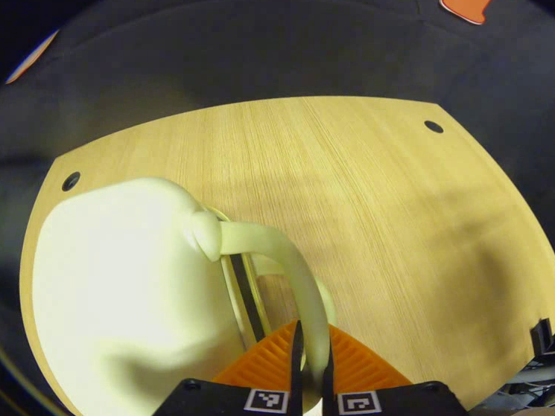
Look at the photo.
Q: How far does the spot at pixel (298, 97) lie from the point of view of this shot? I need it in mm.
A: Depth: 517 millimeters.
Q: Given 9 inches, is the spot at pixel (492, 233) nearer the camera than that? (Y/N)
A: N.
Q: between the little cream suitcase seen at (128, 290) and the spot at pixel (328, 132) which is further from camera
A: The spot at pixel (328, 132), it's more distant.
